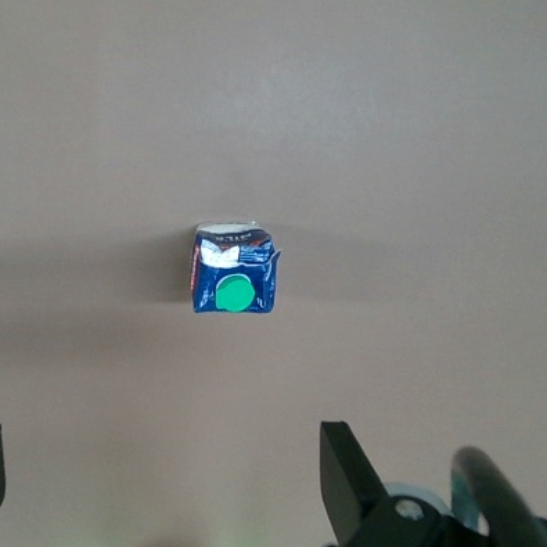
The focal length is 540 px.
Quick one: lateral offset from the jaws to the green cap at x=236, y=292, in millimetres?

Looks like 46 mm right.

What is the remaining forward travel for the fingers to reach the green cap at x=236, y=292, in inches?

It's 11.5 in.

